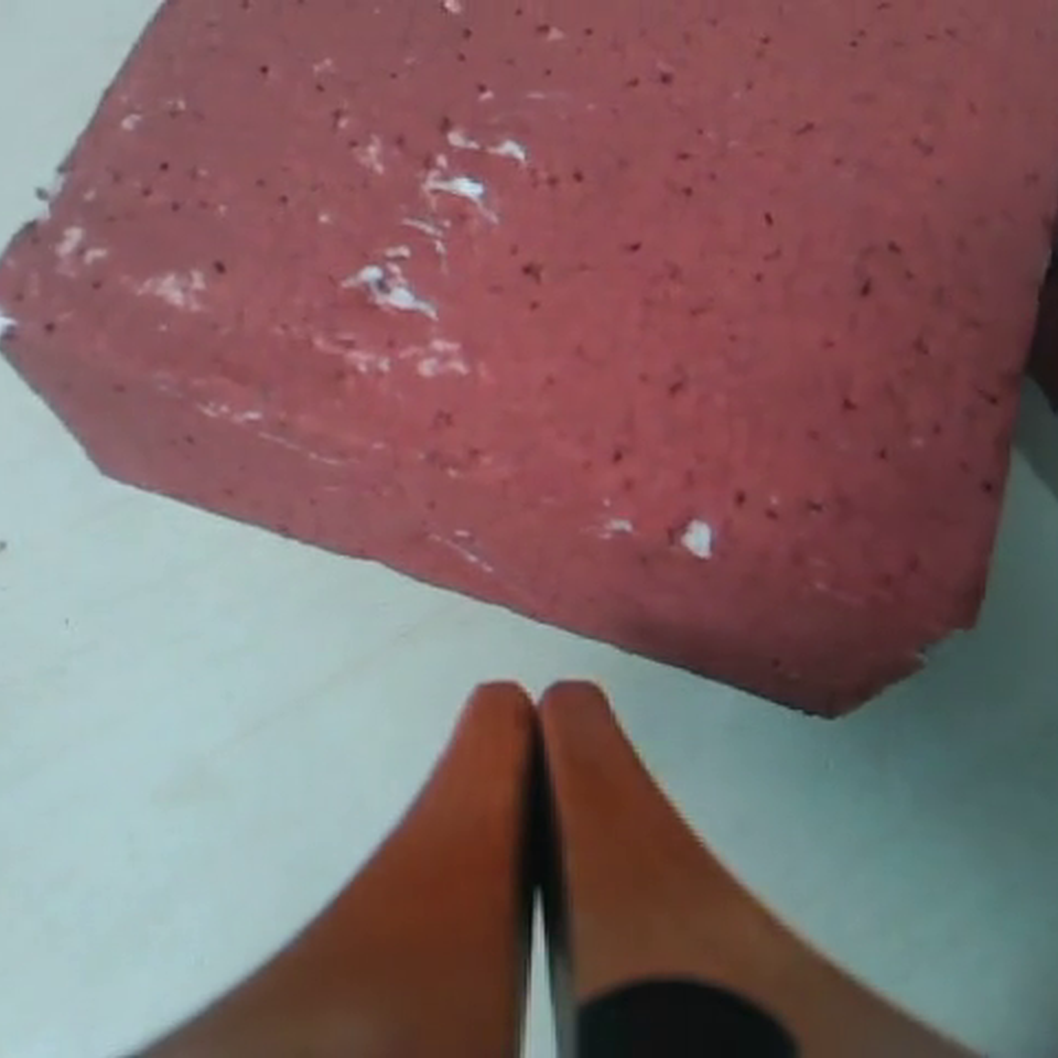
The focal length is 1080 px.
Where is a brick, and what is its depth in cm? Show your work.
Pixel: (611, 320)
Opposite edges: (62, 186), (1021, 369)
Apparent span = sqrt((1021 - 62)^2 + (369 - 186)^2) = 976 px
Real span: about 12.1 cm
Distance = focal length * real span / apparent span = 1080 * 12.1 / 976 = 13.4 cm
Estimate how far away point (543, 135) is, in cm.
14.2
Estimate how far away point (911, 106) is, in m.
0.144
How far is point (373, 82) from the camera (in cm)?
14.5
